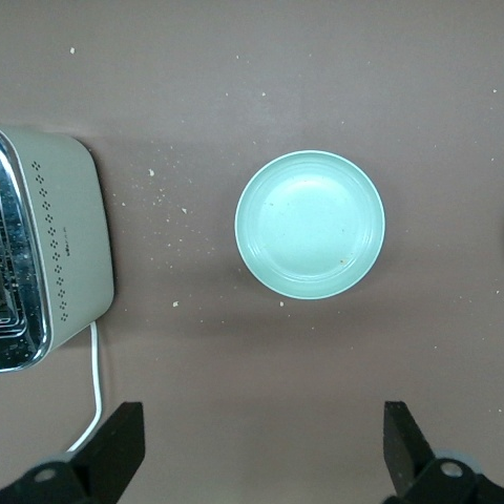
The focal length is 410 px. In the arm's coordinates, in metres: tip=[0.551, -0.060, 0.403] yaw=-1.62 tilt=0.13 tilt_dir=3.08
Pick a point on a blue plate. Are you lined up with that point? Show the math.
Blue plate: pixel (310, 225)
Spot straight below the gripper: (283, 237)
Offset right in the picture ≈ 0.036 m
Offset up in the picture ≈ 0.016 m
Picture right, in the arm's axes = (cos(yaw), sin(yaw)) = (cos(-1.62), sin(-1.62)) = (-0.049, -0.999)
Picture up, in the arm's axes = (-sin(yaw), cos(yaw)) = (0.999, -0.049)
Move = offset right × picture right + offset up × picture up = 0.036 × (-0.049, -0.999) + 0.016 × (0.999, -0.049) = (0.014, -0.037) m
Goal = tip + move = (0.551, -0.060) + (0.014, -0.037) = (0.565, -0.097) m
Length of the move = √(0.014² + (-0.037)²) = 0.040 m
Lined up (within 0.02 m)? 0.040 ≥ 0.02, so no
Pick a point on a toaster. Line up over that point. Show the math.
Toaster: pixel (32, 265)
Spot straight below the gripper: (283, 237)
Offset right in the picture ≈ -0.237 m
Offset up in the picture ≈ 0.009 m, ignoring height (the point only appears below the landing spot because of the viewpoint)
Picture right, in the arm's axes = (cos(yaw), sin(yaw)) = (cos(-1.62), sin(-1.62)) = (-0.049, -0.999)
Picture up, in the arm's axes = (-sin(yaw), cos(yaw)) = (0.999, -0.049)
Move = offset right × picture right + offset up × picture up = -0.237 × (-0.049, -0.999) + 0.009 × (0.999, -0.049) = (0.021, 0.236) m
Goal = tip + move = (0.551, -0.060) + (0.021, 0.236) = (0.572, 0.176) m
Length of the move = √(0.021² + 0.236²) = 0.237 m
Lined up to begin with (within 0.02 m)? 0.237 ≥ 0.02, so no
